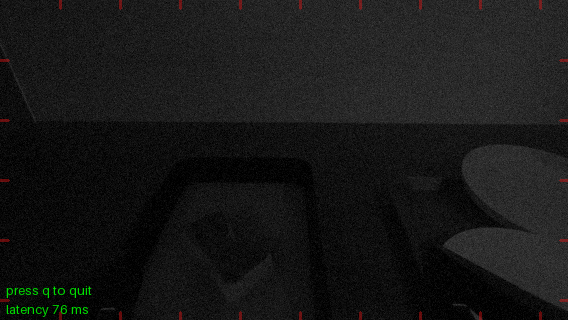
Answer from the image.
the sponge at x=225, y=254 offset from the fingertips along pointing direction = 5 in
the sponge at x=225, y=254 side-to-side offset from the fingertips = 2 in left
